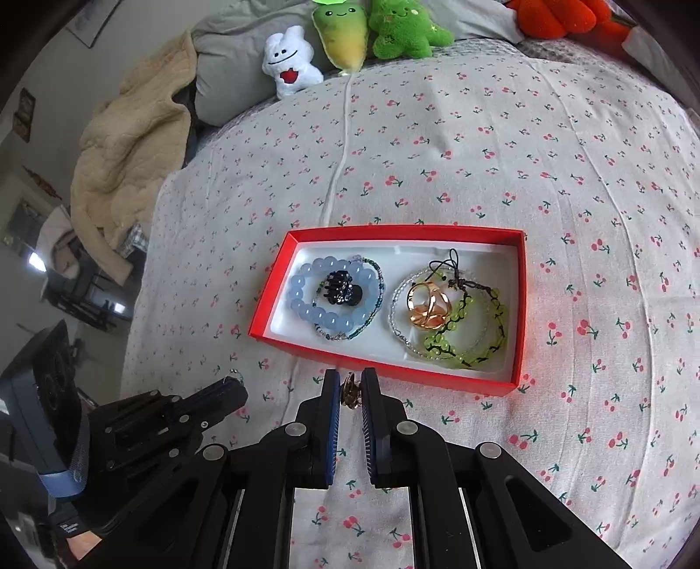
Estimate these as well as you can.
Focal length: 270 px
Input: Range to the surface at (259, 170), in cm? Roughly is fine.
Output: 36 cm.
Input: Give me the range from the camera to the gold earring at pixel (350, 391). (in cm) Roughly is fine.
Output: 13 cm.
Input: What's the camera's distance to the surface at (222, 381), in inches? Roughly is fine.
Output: 7 in.
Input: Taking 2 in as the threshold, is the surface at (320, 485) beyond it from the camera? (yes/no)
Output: Yes.
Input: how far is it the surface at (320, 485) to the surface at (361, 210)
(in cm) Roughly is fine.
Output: 24 cm.
